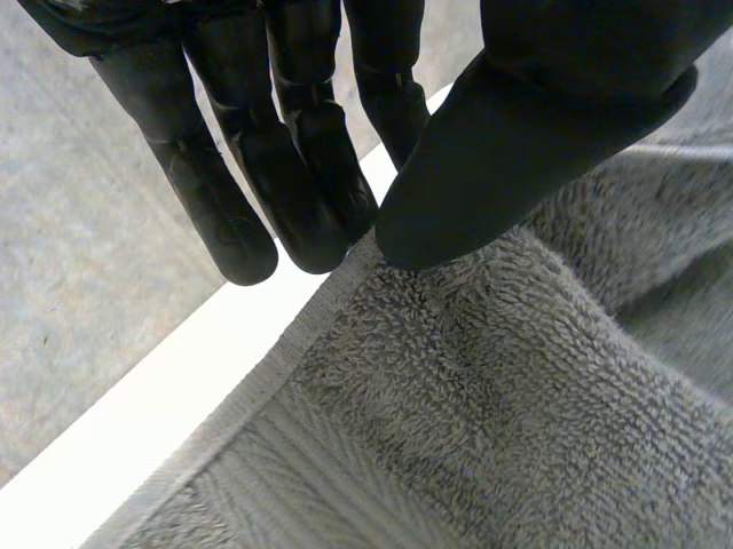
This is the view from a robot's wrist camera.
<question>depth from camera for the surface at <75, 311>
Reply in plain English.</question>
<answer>From the lens, the surface at <75, 311> is about 22.2 inches away.</answer>
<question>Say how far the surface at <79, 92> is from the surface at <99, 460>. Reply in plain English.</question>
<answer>The segment joining the surface at <79, 92> and the surface at <99, 460> has a length of 17.6 inches.</answer>
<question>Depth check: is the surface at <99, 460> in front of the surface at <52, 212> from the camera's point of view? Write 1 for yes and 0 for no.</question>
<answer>1</answer>
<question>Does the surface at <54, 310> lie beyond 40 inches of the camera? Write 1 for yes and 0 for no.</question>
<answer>0</answer>
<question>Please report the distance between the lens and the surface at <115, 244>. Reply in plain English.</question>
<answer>From where the picture was taken, the surface at <115, 244> is about 23.3 inches away.</answer>
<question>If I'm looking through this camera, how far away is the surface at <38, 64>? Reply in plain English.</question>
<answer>In this image, the depth of the surface at <38, 64> is roughly 21.2 inches.</answer>
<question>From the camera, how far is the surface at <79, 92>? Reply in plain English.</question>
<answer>The surface at <79, 92> is at a depth of 22.3 inches.</answer>
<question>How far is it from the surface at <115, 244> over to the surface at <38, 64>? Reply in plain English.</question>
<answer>The surface at <115, 244> and the surface at <38, 64> sit about 9.0 inches from each other.</answer>
